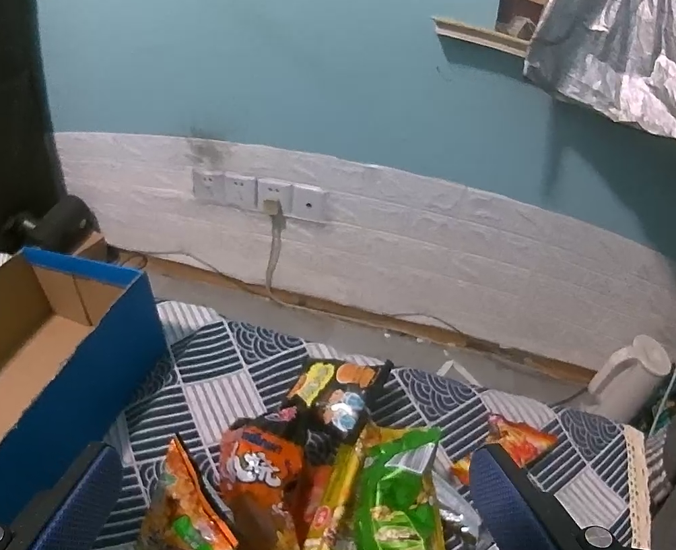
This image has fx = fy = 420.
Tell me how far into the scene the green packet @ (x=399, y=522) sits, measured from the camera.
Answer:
The camera is 10.1 inches from the green packet @ (x=399, y=522).
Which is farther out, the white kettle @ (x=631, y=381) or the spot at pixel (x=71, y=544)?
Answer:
The white kettle @ (x=631, y=381) is the more distant one.
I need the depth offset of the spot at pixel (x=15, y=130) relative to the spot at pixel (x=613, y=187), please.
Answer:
It's 5.3 inches farther away.
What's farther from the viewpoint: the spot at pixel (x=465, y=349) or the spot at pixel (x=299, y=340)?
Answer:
The spot at pixel (x=465, y=349), I'd say.
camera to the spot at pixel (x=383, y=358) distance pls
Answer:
The spot at pixel (x=383, y=358) sits about 38.8 inches away.
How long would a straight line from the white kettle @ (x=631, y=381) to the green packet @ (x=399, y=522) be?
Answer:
About 30.6 inches, straight-line.
